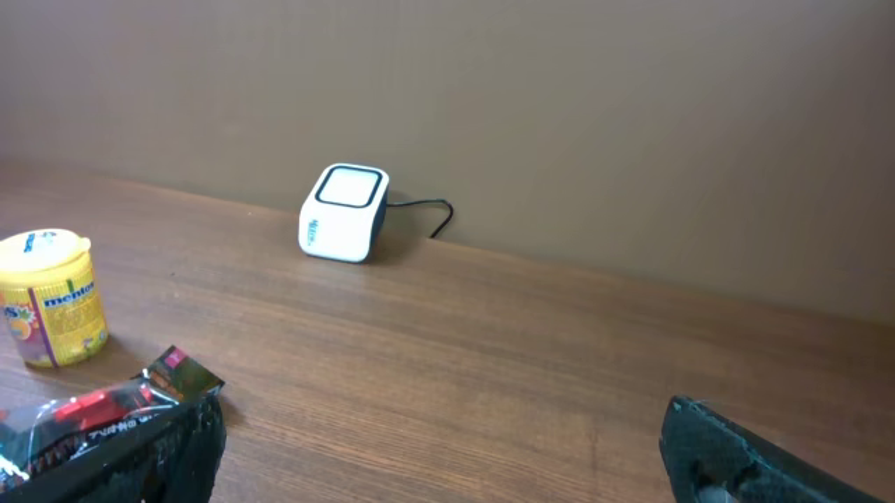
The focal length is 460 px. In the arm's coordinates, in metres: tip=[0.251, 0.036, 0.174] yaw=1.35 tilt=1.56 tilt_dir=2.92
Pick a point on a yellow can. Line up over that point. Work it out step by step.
Yellow can: pixel (51, 302)
Where the gripper would land: below the image
Error right in the image ≈ -0.265 m
Error up in the image ≈ 0.201 m
Image right, in the arm's axes = (cos(yaw), sin(yaw)) = (cos(1.35), sin(1.35)) = (0.219, 0.976)
Image up, in the arm's axes = (-sin(yaw), cos(yaw)) = (-0.976, 0.219)
Move = error right × image right + error up × image up = -0.265 × (0.219, 0.976) + 0.201 × (-0.976, 0.219) = (-0.254, -0.215) m
New position = tip + move = (0.251, 0.036) + (-0.254, -0.215) = (-0.003, -0.179) m
Length of the move = √((-0.254)² + (-0.215)²) = 0.333 m
Lined up to begin with (within 0.02 m)? 0.333 ≥ 0.02, so no
